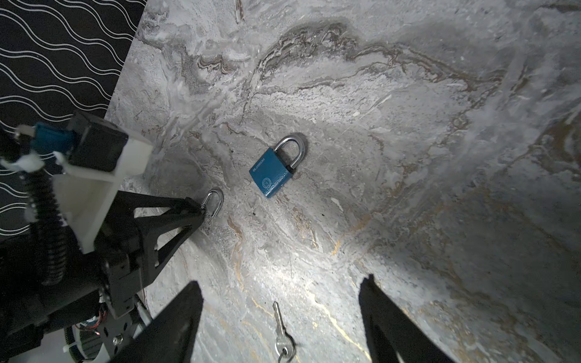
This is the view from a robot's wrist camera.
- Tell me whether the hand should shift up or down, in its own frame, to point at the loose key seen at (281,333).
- down
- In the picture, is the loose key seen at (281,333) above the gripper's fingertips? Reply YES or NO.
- NO
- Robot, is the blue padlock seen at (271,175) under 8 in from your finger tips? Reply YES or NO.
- YES
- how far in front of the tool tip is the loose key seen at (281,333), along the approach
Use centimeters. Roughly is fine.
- 4 cm
